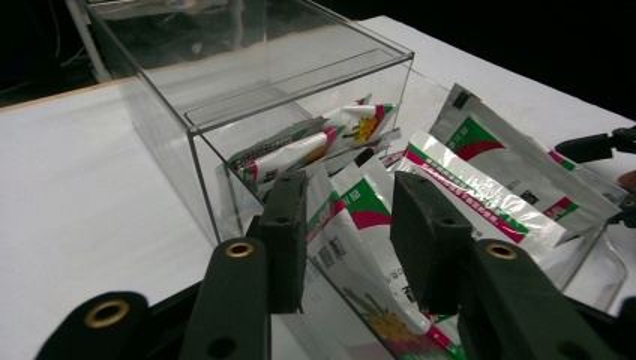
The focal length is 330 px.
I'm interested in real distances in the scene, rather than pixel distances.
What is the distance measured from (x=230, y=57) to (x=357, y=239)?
0.291m

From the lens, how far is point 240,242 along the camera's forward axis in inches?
2.70

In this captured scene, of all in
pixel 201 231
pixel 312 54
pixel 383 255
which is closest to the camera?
pixel 383 255

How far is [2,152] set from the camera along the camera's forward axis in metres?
0.279

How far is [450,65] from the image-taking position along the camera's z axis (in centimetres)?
46.5

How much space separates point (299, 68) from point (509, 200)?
24.4 cm

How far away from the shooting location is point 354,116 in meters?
0.220

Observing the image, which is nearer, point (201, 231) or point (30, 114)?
point (201, 231)

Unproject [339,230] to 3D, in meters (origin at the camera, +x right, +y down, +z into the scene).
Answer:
(0.007, 0.016, 0.107)

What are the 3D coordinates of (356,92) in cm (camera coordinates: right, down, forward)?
(2.4, -5.5, 20.2)

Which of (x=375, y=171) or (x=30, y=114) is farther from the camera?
(x=30, y=114)

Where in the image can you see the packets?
(465, 161)

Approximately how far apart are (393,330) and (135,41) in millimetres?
283

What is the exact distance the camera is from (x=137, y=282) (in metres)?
0.208

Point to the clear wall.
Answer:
[225,195]

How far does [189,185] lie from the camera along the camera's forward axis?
0.641 feet

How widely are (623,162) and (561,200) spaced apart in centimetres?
27.7

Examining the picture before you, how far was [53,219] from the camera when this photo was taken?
0.236 m

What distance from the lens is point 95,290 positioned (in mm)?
203
